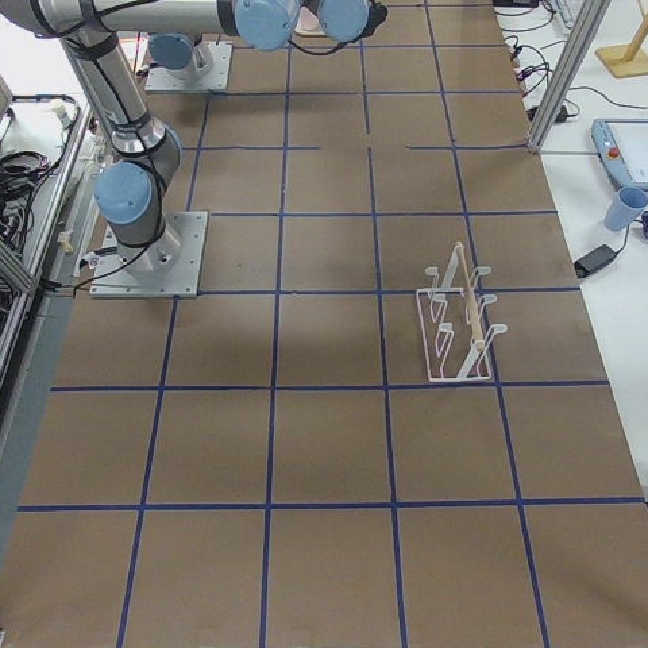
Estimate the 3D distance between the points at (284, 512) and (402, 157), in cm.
98.3
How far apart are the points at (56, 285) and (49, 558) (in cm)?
152.6
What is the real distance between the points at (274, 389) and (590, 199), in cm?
105.3
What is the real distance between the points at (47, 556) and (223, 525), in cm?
31.7
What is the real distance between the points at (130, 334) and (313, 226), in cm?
51.6
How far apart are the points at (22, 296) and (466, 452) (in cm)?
178.9
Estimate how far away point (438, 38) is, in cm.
168.1
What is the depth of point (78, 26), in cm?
70.8
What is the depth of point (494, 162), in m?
1.388
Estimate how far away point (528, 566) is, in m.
0.889
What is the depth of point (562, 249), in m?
1.232
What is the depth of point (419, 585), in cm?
87.7
